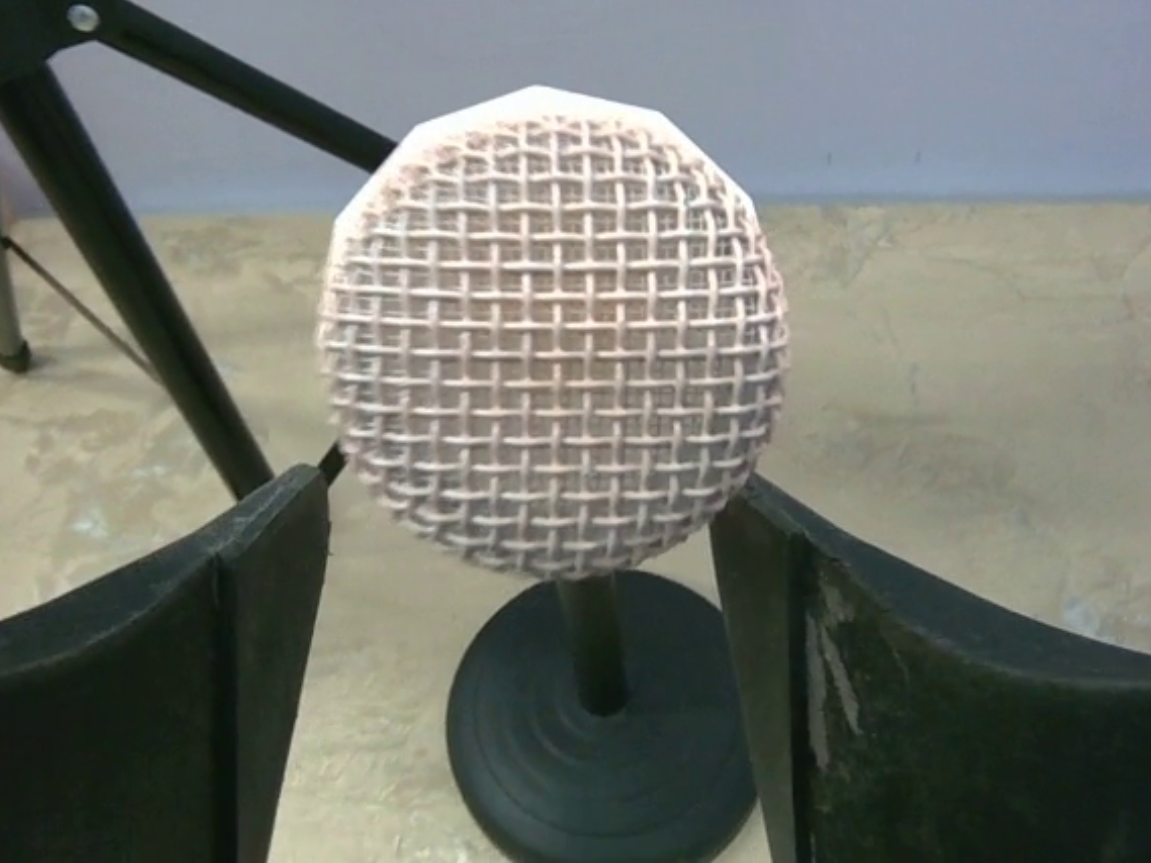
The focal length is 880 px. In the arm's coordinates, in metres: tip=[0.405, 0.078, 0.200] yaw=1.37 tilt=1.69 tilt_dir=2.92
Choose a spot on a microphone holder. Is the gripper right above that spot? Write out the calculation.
Microphone holder: at (597, 752)
Going straight down, the gripper lands at: (611, 840)
Error right in the picture ≈ -0.002 m
Error up in the picture ≈ 0.026 m
Picture right, in the arm's axes = (cos(yaw), sin(yaw)) = (cos(1.37), sin(1.37)) = (0.199, 0.980)
Picture up, in the arm's axes = (-sin(yaw), cos(yaw)) = (-0.980, 0.199)
Move = error right × picture right + error up × picture up = -0.002 × (0.199, 0.980) + 0.026 × (-0.980, 0.199) = (-0.026, 0.003) m
New position = tip + move = (0.405, 0.078) + (-0.026, 0.003) = (0.379, 0.081) m
Distance to move = √((-0.026)² + 0.003²) = 0.026 m
Lined up (within 0.02 m)? 0.026 ≥ 0.02, so no
